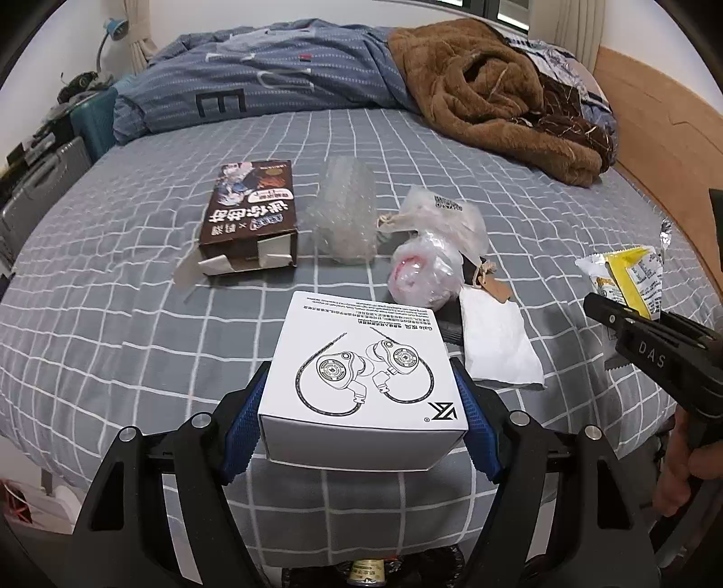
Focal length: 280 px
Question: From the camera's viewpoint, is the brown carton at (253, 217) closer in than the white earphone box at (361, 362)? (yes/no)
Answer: No.

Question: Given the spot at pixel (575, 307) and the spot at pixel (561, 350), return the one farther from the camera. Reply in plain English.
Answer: I think the spot at pixel (575, 307).

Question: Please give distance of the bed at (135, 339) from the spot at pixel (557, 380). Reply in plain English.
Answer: ~37.0 cm

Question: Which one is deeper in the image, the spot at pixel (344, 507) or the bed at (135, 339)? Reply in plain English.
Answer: The bed at (135, 339) is more distant.

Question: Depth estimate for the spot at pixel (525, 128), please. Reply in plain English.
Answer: Roughly 45.6 cm from the viewpoint.

